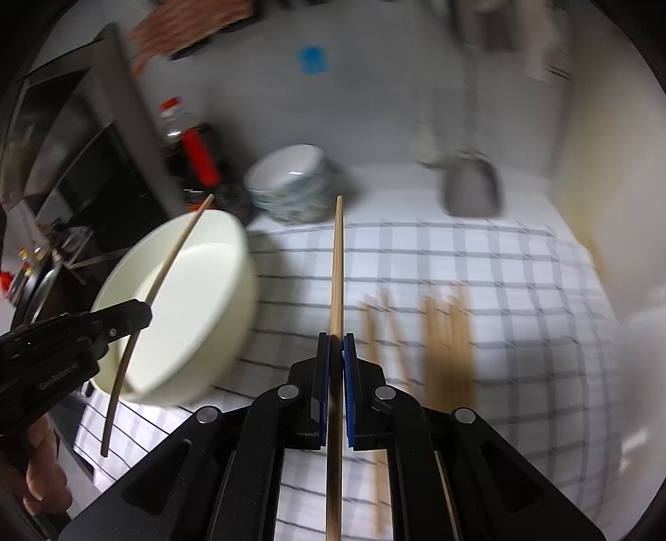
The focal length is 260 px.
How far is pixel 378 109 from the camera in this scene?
311 mm

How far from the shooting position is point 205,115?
329 mm

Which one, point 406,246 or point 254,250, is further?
point 254,250

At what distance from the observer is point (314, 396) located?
0.251 feet

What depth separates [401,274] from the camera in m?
0.294

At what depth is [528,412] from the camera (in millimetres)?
166

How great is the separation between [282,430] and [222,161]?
1.318ft

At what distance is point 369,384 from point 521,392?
203 millimetres

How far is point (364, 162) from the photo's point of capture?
0.387m

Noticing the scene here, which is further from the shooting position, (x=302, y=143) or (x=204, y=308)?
(x=302, y=143)

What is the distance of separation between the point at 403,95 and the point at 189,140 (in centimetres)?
31.1

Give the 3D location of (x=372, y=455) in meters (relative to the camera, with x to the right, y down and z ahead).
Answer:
(0.032, 0.147, 0.182)

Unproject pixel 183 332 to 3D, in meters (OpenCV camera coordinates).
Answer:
(-0.188, 0.061, 0.276)

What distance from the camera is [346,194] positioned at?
0.425 meters

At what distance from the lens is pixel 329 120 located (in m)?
0.335

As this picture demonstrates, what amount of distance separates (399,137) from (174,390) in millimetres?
439

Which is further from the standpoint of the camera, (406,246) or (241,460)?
(406,246)
